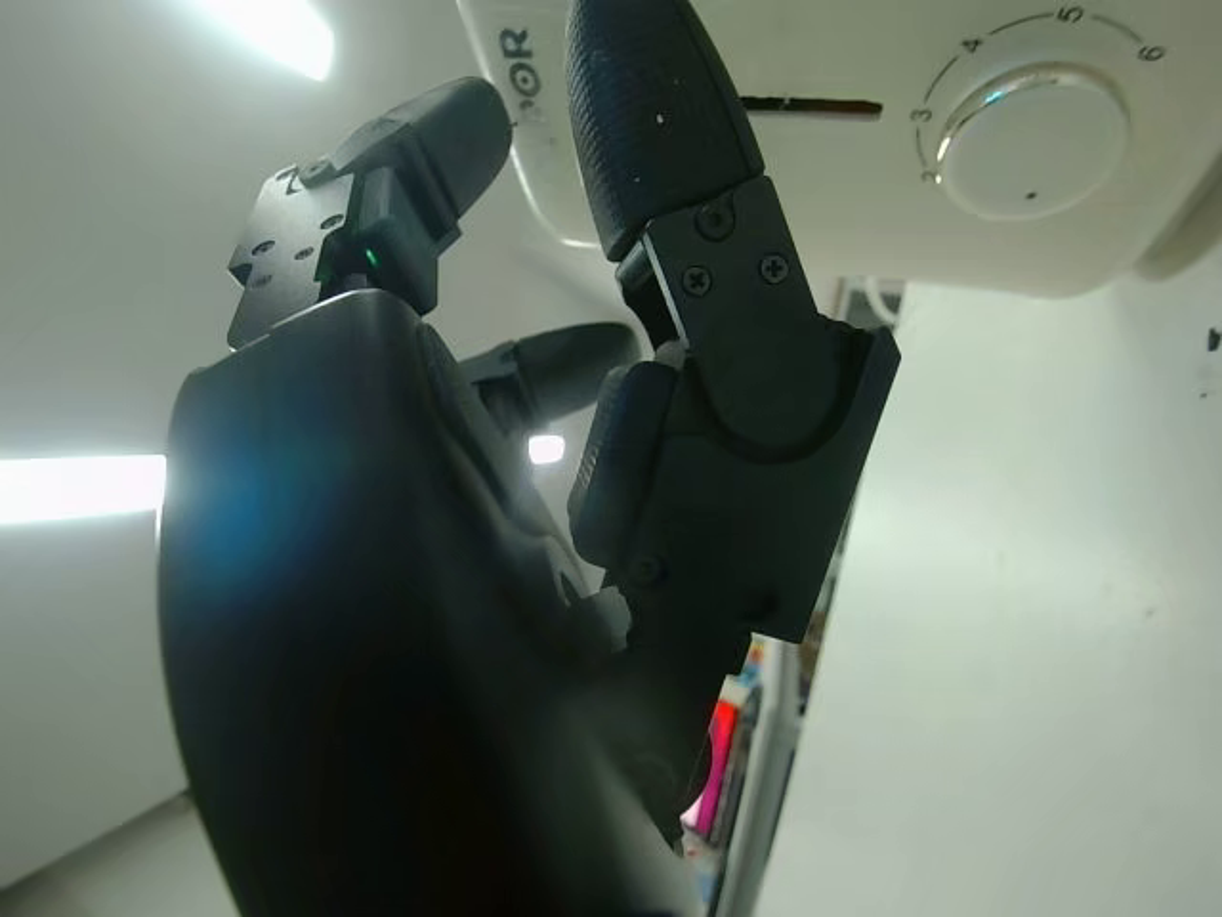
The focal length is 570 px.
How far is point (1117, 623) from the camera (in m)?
0.126
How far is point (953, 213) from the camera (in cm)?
12.9
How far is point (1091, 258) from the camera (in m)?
0.129
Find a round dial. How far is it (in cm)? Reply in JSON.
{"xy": [1037, 138], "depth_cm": 10.0}
